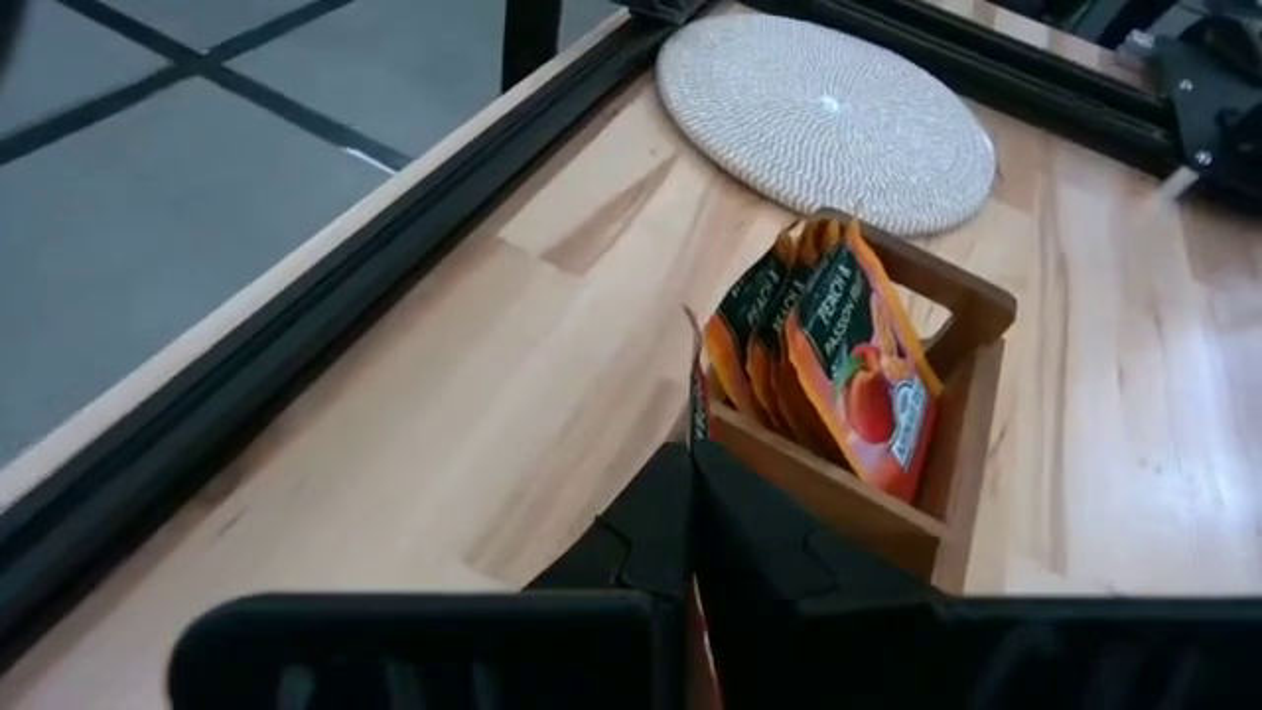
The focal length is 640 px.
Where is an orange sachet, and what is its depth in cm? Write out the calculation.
Location: (870, 381)
Edges: (816, 274), (918, 478)
Size in the image = √((918 - 816)² + (478 - 274)²) = 228 px
Real size ≈ 6.5 cm
Distance from the camera = focal length × real size / size in the image = 640 × 6.5 / 228 = 18.2 cm
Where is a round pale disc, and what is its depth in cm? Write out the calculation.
Location: (809, 109)
Edges: (658, 64), (990, 183)
Size in the image = √((990 - 658)² + (183 - 64)²) = 353 px
Real size ≈ 19.1 cm
Distance from the camera = focal length × real size / size in the image = 640 × 19.1 / 353 = 34.6 cm
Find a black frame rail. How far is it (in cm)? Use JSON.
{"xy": [89, 513], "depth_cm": 15.4}
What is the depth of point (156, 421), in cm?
17.0
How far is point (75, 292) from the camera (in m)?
1.170
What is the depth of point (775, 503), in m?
0.079
